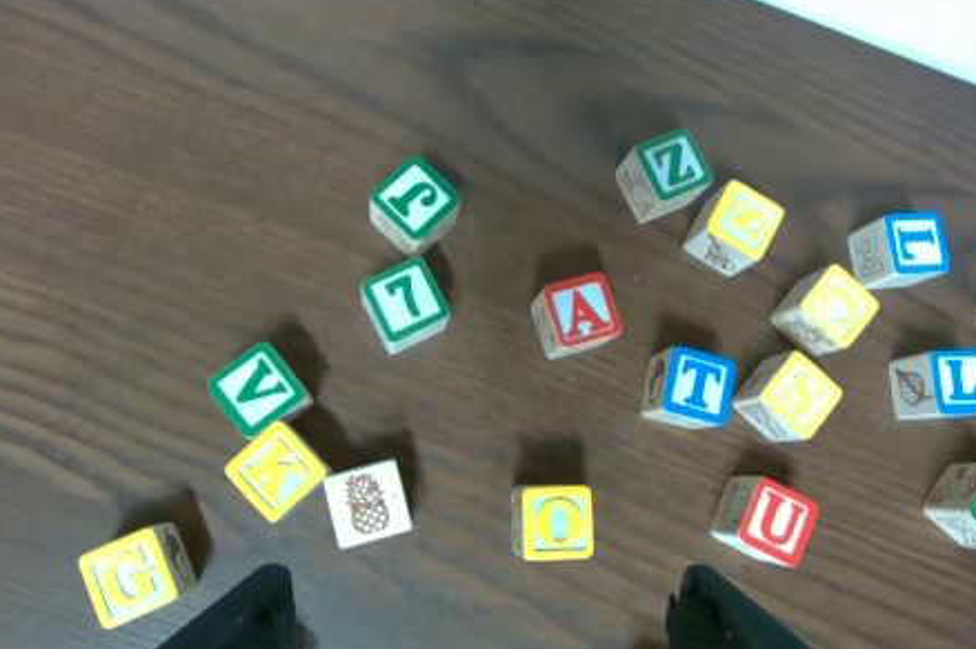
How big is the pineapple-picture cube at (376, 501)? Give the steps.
Physical size ≈ 2.9 cm
Edge pixels: (331, 514), (402, 495)
Size in pixels = √((402 − 331)² + (514 − 495)²) = 73 px
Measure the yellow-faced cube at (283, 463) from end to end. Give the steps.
Physical size ≈ 3.1 cm
Edge pixels: (248, 499), (303, 444)
Size in pixels = √((303 − 248)² + (499 − 444)²) = 78 px
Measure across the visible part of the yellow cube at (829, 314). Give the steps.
Physical size ≈ 3.5 cm
Edge pixels: (796, 285), (854, 336)
Size in pixels = √((854 − 796)² + (336 − 285)²) = 77 px
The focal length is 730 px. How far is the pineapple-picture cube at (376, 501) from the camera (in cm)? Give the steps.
Distance from the camera = focal length × physical size ÷ size in pixels = 730 × 2.9 ÷ 73 = 29.0 cm
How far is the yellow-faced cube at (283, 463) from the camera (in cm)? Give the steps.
Distance from the camera = focal length × physical size ÷ size in pixels = 730 × 3.1 ÷ 78 = 29.0 cm
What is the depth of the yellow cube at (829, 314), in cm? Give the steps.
Distance from the camera = focal length × physical size ÷ size in pixels = 730 × 3.5 ÷ 77 = 33.2 cm
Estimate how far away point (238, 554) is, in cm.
31.3
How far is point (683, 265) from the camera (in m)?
0.361
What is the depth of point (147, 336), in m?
0.324
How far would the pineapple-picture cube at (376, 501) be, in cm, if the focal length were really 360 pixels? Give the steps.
Distance from the camera = focal length × physical size ÷ size in pixels = 360 × 2.9 ÷ 73 = 14.3 cm
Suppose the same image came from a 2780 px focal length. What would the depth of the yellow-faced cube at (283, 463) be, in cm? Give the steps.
Distance from the camera = focal length × physical size ÷ size in pixels = 2780 × 3.1 ÷ 78 = 110.5 cm
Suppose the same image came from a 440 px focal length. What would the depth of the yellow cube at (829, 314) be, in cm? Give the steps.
Distance from the camera = focal length × physical size ÷ size in pixels = 440 × 3.5 ÷ 77 = 20.0 cm
